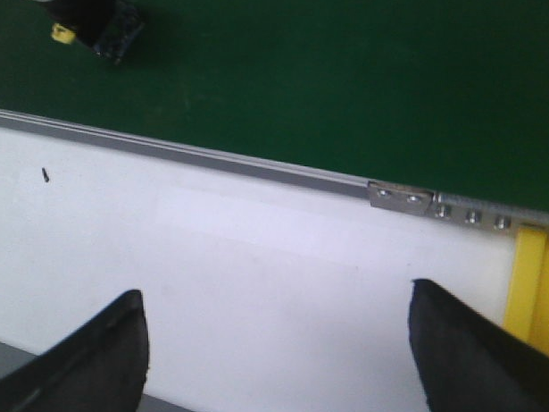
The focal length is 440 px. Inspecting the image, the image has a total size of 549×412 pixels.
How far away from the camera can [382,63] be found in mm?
237

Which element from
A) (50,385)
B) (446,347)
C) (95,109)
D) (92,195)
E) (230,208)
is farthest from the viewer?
(92,195)

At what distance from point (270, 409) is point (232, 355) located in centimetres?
4.2

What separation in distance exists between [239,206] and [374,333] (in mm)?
125

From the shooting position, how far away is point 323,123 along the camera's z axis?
24.0cm

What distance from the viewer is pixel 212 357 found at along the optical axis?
30.7 centimetres

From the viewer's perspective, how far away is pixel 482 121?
22.2 cm

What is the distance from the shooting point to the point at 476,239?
0.920ft

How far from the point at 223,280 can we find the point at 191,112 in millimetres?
122

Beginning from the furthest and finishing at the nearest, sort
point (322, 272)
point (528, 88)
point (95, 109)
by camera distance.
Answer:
point (322, 272)
point (95, 109)
point (528, 88)

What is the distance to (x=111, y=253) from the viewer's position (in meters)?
0.34

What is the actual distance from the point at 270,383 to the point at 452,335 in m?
0.23

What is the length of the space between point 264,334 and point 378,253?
94 mm

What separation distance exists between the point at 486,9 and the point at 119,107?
0.699 ft

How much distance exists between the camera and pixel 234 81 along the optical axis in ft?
0.84

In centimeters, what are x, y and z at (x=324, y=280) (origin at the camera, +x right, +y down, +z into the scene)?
(3.4, 5.0, 29.7)

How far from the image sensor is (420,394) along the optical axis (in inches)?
10.83

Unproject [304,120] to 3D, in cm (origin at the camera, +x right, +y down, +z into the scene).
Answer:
(1.7, -4.7, 24.3)

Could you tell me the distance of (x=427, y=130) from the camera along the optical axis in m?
0.23

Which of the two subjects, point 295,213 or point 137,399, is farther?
point 295,213

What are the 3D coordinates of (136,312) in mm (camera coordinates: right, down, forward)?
(-32, 25, 104)

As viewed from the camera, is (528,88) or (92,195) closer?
(528,88)
